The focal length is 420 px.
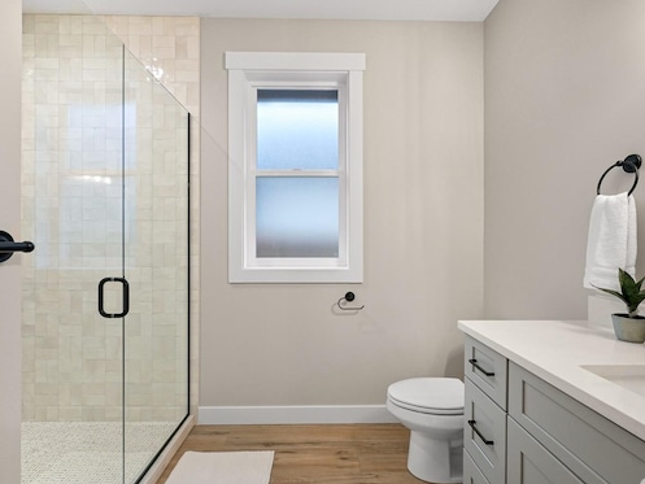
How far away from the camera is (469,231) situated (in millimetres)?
2648

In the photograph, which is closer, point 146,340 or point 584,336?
point 584,336

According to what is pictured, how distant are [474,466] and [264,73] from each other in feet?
7.63

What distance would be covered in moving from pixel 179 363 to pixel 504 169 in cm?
217

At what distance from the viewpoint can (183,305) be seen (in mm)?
2507

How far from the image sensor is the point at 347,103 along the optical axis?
2650mm

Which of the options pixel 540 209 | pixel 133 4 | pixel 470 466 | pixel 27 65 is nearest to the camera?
pixel 27 65

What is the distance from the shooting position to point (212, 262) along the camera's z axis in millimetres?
2596

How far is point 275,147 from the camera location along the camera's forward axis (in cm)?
273

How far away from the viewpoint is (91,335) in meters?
1.56

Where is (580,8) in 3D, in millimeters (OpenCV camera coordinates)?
(1035, -938, 1680)

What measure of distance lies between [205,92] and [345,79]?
0.87 m

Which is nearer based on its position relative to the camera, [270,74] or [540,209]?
[540,209]

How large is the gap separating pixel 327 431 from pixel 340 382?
0.29m

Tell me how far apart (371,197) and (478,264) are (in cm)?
79

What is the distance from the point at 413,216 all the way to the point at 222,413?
1684mm

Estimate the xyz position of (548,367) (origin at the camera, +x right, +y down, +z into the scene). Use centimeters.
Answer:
(56, 31, 105)

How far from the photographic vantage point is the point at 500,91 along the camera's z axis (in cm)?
240

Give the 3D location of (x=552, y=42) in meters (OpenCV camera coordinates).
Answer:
(1.03, -0.89, 1.87)

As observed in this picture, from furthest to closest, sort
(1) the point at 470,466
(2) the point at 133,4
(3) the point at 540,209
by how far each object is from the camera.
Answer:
(2) the point at 133,4
(3) the point at 540,209
(1) the point at 470,466

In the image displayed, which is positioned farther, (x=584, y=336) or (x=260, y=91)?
(x=260, y=91)

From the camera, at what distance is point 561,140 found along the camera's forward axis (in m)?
1.82

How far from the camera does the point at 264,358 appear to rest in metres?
2.62
